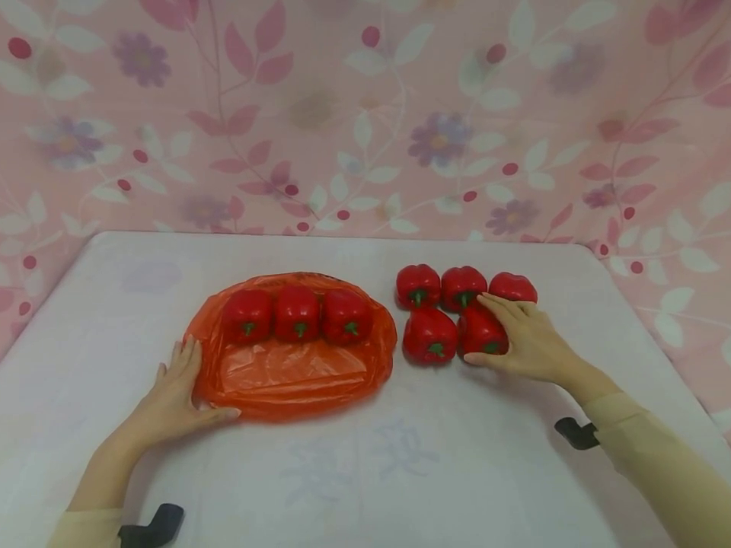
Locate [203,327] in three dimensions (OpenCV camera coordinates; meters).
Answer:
(-0.237, 0.087, 0.504)

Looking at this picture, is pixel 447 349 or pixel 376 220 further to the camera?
pixel 376 220

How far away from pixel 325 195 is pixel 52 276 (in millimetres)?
492

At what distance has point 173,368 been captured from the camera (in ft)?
1.508

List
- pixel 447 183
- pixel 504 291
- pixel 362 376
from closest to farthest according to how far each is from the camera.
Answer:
pixel 362 376, pixel 504 291, pixel 447 183

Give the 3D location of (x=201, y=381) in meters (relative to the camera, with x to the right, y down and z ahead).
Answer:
(-0.212, 0.155, 0.445)

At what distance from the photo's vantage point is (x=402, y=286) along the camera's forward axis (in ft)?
1.884

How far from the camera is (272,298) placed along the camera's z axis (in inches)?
20.96

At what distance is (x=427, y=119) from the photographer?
1.808 feet

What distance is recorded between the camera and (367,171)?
2.010 feet

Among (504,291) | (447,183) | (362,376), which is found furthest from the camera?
(447,183)

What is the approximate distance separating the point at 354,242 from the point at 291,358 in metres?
0.302

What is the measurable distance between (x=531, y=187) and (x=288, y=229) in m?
0.454

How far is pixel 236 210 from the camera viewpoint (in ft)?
2.171

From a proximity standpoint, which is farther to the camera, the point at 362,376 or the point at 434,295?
the point at 434,295

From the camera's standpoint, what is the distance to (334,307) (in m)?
0.513

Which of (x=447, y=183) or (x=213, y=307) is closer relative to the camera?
(x=213, y=307)

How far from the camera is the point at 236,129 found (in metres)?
0.527

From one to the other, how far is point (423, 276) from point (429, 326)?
10.3cm

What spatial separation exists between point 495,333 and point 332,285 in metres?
0.253

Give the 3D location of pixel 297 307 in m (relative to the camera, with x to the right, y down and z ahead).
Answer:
(-0.099, 0.054, 0.510)

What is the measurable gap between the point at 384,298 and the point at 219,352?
27.9cm

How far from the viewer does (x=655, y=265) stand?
610mm
